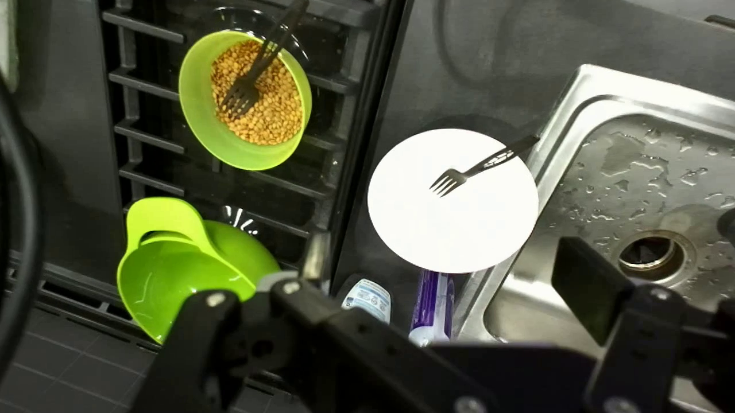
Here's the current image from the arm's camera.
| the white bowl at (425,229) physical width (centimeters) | 18.0 |
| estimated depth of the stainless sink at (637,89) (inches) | 16.3 |
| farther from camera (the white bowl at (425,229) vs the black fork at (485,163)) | white bowl |
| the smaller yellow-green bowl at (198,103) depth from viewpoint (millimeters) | 390 |
